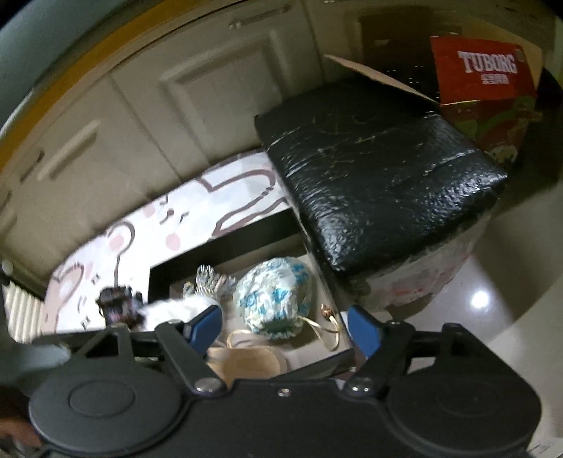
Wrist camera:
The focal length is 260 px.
- 3D dist the blue-and-white pouch @ (276, 298) to the black box @ (243, 246) (centimetres): 9
- point-to-point distance point (396, 193)–point (135, 156) (centimetres): 47
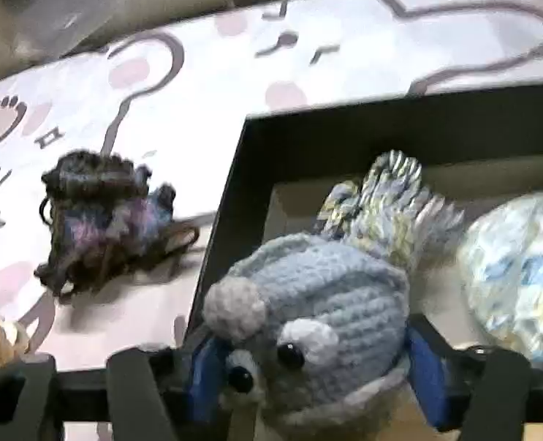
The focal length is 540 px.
- 3D dist point (485, 314) to the blue-grey crochet toy @ (319, 328) (centimetres): 11
- point-to-point distance point (51, 297)–the striped yarn tassel @ (388, 200) (centimetres): 21
